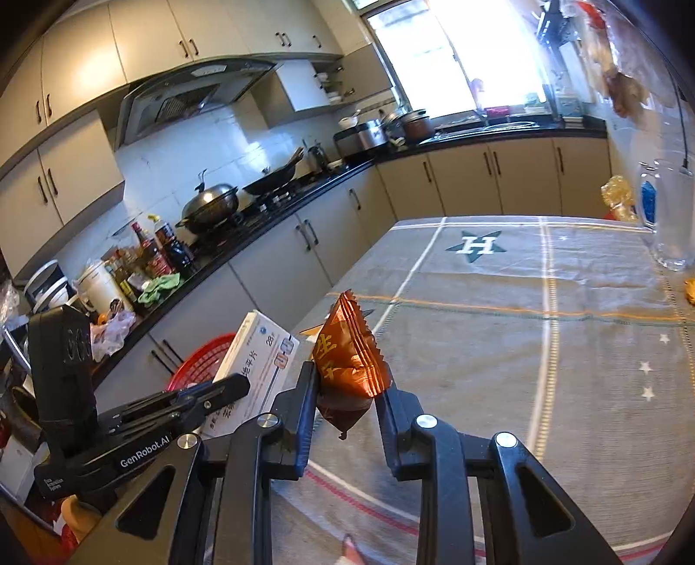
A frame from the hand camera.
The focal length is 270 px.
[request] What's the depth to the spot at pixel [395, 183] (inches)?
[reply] About 62 in
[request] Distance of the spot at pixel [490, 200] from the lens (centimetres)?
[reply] About 127 cm
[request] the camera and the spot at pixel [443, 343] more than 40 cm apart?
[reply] No
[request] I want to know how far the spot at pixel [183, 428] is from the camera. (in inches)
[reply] About 5 in
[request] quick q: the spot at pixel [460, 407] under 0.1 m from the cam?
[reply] No
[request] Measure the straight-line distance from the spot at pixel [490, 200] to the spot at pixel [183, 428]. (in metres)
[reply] About 1.61 m
